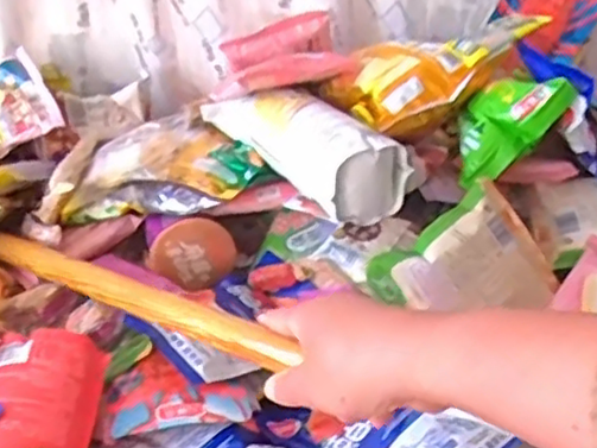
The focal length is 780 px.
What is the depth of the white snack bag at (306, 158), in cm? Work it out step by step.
Endpoints: (242, 96), (395, 214)
True size ≈ 16.5 cm
Apparent size = √((395 - 242)² + (214 - 96)²) = 193 px
Depth = focal length × true size / apparent size = 780 × 16.5 / 193 = 66.7 cm
